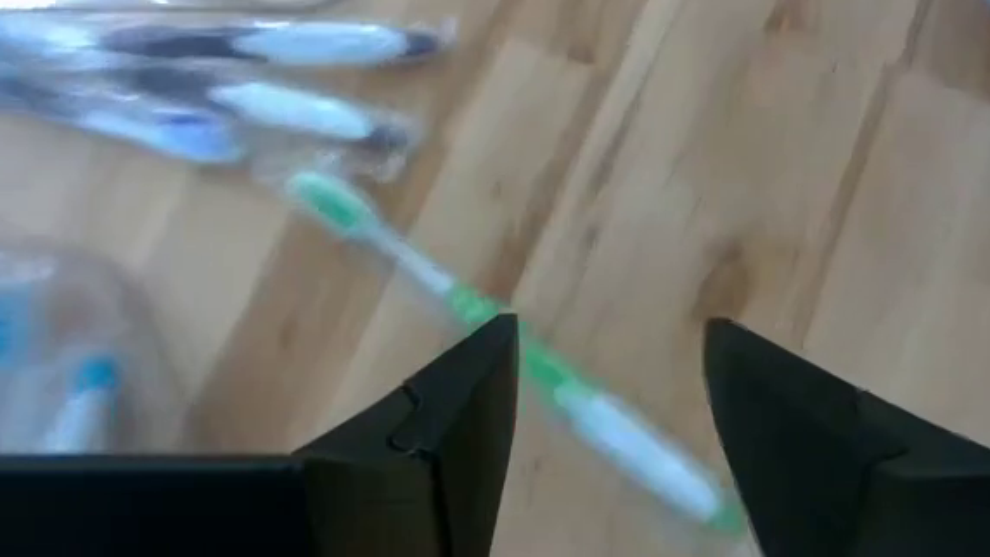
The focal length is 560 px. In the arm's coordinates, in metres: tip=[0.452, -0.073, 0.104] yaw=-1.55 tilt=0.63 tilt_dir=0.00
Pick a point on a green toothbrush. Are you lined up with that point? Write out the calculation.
Green toothbrush: pixel (610, 426)
Going straight down, the gripper lands at: (587, 374)
Error right in the image ≈ 0.008 m
Error up in the image ≈ -0.016 m
Image right, in the arm's axes = (cos(yaw), sin(yaw)) = (cos(-1.55), sin(-1.55)) = (0.021, -1.000)
Image up, in the arm's axes = (-sin(yaw), cos(yaw)) = (1.000, 0.021)
Move = error right × image right + error up × image up = 0.008 × (0.021, -1.000) + (-0.016) × (1.000, 0.021) = (-0.016, -0.008) m
Goal = tip + move = (0.452, -0.073) + (-0.016, -0.008) = (0.436, -0.081) m
Distance to move = √((-0.016)² + (-0.008)²) = 0.018 m
Lined up (within 0.02 m)? 0.018 < 0.02, so yes
